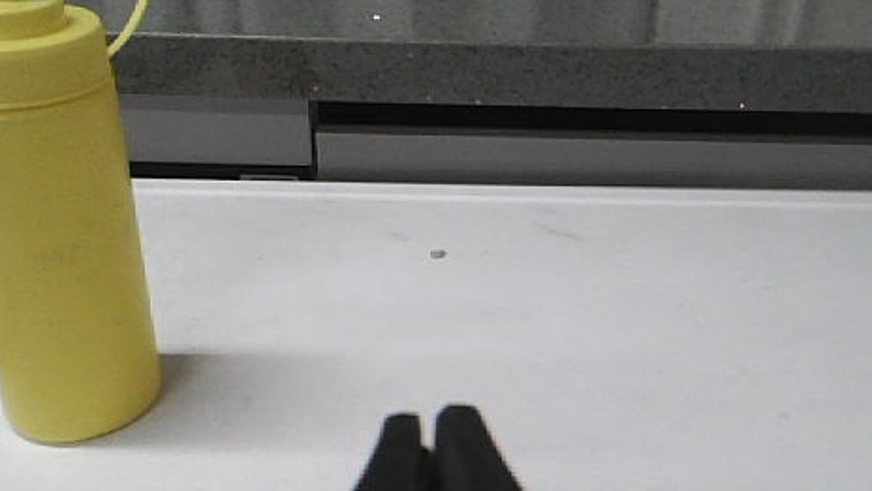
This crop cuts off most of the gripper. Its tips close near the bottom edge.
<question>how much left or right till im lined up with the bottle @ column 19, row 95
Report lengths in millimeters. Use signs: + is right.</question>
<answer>-140</answer>
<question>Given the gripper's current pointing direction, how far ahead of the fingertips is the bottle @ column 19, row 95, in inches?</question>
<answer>8.1</answer>
